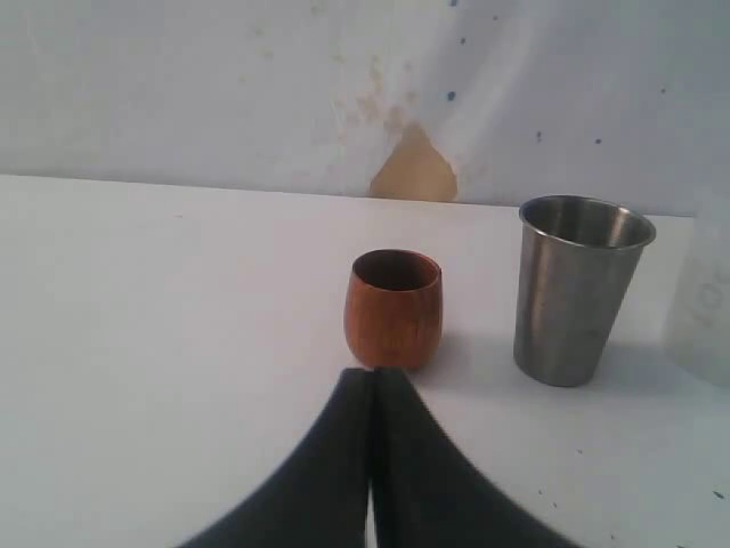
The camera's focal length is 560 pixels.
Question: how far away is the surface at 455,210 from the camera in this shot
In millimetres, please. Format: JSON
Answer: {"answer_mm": 702}

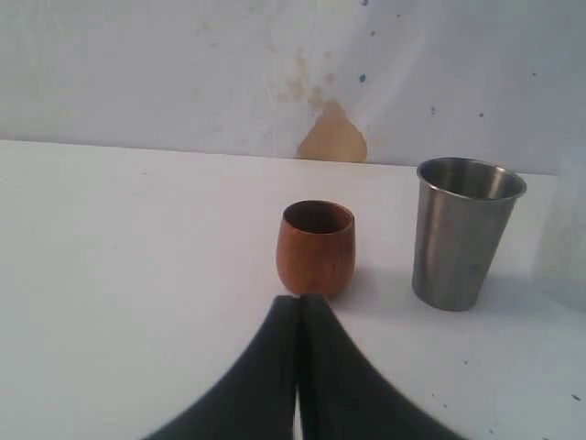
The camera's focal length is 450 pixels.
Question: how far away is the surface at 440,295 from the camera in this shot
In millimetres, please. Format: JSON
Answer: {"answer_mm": 396}

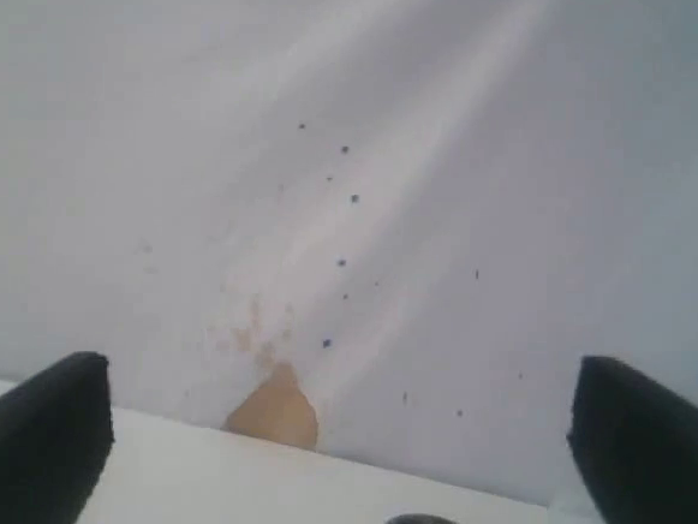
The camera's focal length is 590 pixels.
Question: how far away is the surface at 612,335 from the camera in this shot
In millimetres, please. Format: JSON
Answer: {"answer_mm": 745}

